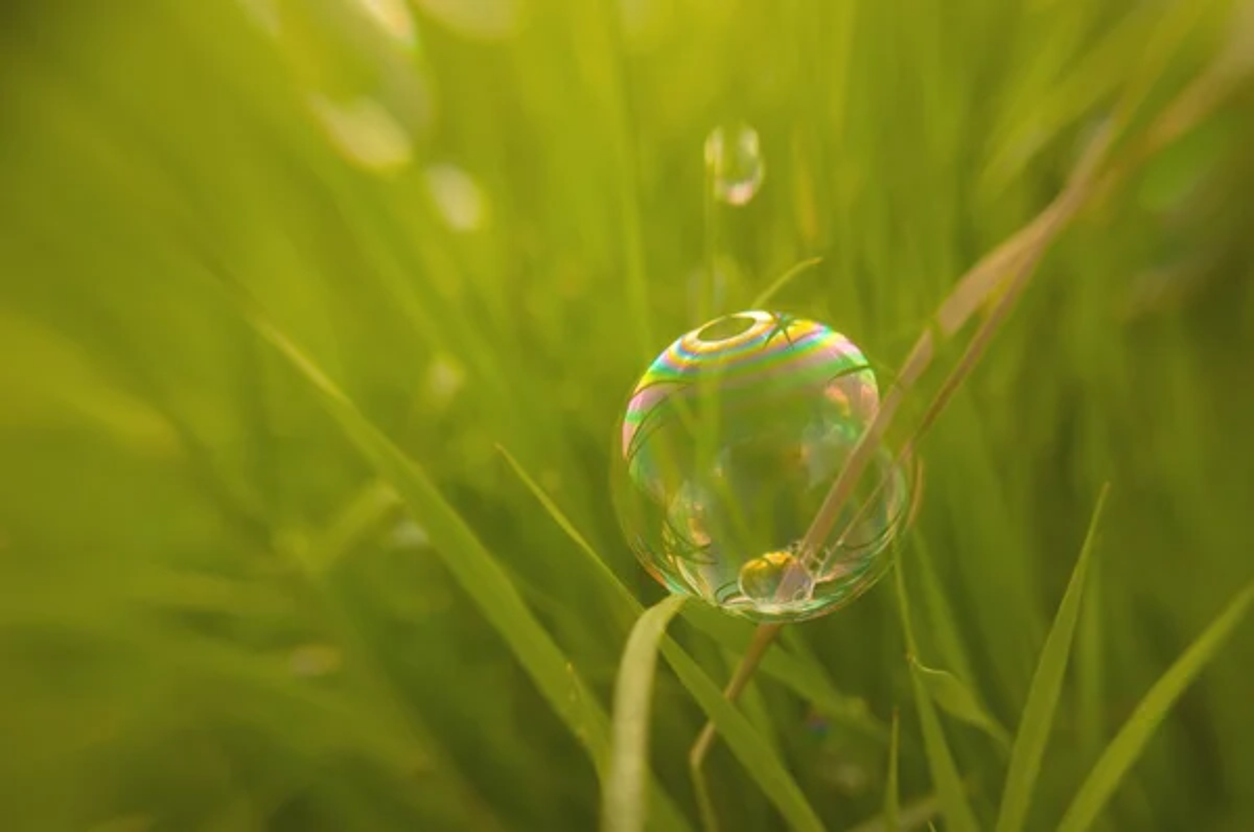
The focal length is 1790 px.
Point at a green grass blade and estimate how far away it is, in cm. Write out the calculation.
Pixel: (467, 563)
Edge pixels: (241, 299), (676, 826)
Apparent size = √((676 − 241)² + (826 − 299)²) = 683 px
True size ≈ 8.5 cm
Distance = focal length × true size / apparent size = 1790 × 8.5 / 683 = 22.3 cm
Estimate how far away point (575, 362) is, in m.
0.307
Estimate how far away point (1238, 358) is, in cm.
29.0
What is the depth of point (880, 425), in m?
0.227
